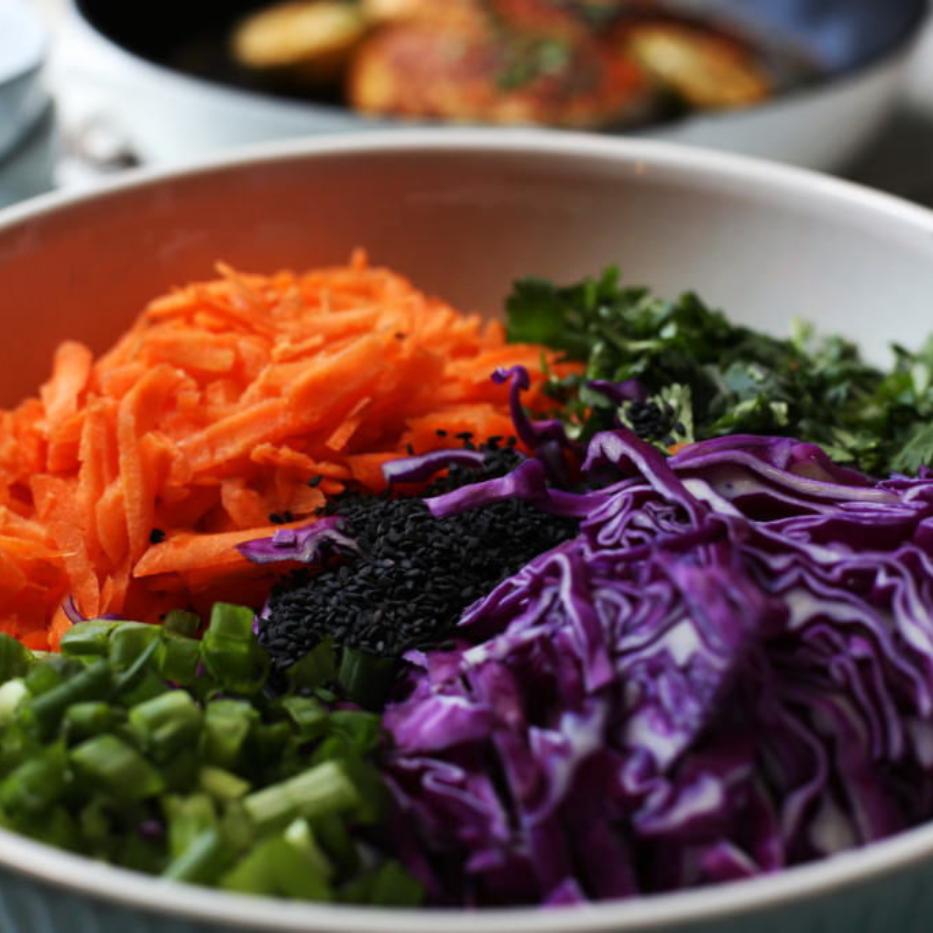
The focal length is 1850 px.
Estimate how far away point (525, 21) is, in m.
0.631
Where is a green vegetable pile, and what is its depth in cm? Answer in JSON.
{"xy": [137, 752], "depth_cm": 31.0}
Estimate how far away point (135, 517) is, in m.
0.374
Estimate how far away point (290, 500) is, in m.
0.386
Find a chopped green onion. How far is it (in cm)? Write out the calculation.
Location: (302, 798)
Endpoints: (247, 813), (353, 782)
Size in the image = √((353 − 247)² + (813 − 782)²) = 110 px
Real size ≈ 1.8 cm
Distance from the camera = focal length × real size / size in the image = 1850 × 1.8 / 110 = 30.3 cm
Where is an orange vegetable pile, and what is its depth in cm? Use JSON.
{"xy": [174, 455], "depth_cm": 38.3}
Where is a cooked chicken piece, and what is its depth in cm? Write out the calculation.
Location: (497, 78)
Endpoints: (351, 67), (650, 90)
Size in the image = √((650 − 351)² + (90 − 67)²) = 300 px
Real size ≈ 9.6 cm
Distance from the camera = focal length × real size / size in the image = 1850 × 9.6 / 300 = 59.2 cm
